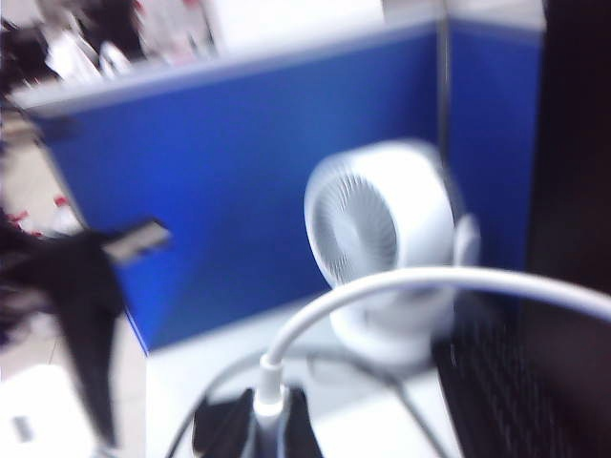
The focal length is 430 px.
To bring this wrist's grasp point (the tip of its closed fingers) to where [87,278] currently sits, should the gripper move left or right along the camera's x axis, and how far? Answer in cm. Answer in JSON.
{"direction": "left", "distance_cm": 8.9}

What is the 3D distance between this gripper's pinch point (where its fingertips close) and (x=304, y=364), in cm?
64.8

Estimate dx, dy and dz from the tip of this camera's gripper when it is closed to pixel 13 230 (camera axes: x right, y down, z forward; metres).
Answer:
(-0.124, -0.036, 0.099)

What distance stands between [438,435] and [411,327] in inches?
6.01

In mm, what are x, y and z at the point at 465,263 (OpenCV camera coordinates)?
(204, 48, 575)

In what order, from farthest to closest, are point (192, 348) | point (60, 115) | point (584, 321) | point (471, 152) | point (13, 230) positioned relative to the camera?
point (192, 348) → point (471, 152) → point (60, 115) → point (584, 321) → point (13, 230)

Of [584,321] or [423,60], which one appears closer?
[584,321]

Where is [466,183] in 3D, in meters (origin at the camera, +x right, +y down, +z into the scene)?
(0.245, -0.069, 0.685)

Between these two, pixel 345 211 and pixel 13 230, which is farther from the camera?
pixel 345 211

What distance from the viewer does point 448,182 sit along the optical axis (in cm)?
56.7

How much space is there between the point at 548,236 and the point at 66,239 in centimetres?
33.0

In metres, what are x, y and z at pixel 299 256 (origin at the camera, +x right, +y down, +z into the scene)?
(-0.020, 0.048, 0.732)

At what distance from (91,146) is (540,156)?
19.82 inches

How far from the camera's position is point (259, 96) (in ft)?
1.890

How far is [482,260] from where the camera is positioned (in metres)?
0.714

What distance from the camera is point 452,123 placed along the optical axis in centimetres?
66.7

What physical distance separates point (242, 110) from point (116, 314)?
16.24 inches

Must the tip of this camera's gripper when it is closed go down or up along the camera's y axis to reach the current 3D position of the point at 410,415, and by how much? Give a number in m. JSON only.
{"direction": "down", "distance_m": 0.210}

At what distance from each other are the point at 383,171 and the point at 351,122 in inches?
4.61

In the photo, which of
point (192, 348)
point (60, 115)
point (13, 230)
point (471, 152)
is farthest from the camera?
point (192, 348)

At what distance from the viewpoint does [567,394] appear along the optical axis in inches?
15.57

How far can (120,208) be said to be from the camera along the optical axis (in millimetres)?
602

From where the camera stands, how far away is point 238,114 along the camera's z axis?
1.904 feet

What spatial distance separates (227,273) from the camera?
708 mm

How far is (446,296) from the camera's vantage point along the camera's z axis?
1.982 ft

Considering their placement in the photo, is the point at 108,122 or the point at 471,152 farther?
the point at 471,152

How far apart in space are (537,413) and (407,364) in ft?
0.603
